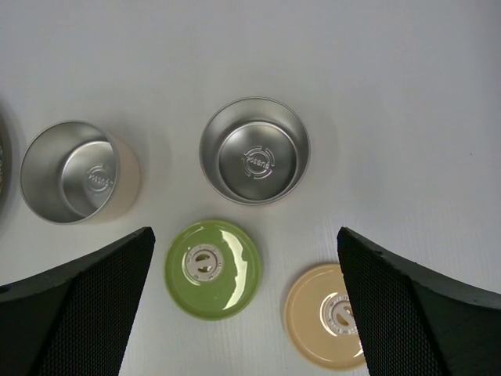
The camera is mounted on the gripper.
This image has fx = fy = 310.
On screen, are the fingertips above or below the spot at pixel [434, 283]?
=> Above.
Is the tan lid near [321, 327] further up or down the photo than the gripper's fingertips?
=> Down.
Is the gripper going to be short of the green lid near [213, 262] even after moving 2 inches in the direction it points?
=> Yes.
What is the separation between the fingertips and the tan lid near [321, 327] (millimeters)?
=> 248 millimeters.
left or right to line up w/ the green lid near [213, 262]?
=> Left.
